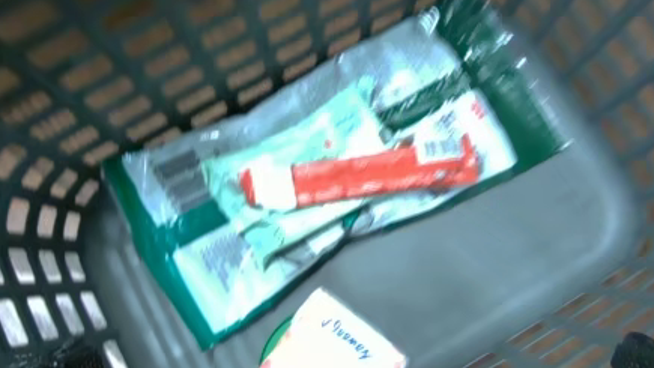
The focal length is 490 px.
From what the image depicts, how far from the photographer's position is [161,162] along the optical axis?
32.6 centimetres

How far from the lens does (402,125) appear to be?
338 mm

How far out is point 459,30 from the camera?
0.349 metres

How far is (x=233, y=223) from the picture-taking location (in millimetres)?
323

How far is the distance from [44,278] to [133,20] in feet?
0.516

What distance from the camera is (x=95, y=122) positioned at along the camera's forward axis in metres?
0.289

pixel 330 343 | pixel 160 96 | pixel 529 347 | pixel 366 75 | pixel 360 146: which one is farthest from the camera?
pixel 366 75

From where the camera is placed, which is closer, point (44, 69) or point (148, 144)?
point (44, 69)

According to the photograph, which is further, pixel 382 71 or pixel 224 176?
pixel 382 71

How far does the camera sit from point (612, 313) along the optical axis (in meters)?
0.255

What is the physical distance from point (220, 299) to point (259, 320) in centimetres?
3.0

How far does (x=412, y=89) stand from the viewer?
342 millimetres

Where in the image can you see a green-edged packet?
[172,239]

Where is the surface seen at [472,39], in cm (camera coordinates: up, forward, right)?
(10.4, 34.8, 10.6)

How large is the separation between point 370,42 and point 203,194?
0.514ft

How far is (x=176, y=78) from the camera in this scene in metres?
0.293

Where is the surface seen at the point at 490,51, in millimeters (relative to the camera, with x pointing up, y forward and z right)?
(96, 346, 119)

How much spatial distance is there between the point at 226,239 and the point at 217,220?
0.014 meters
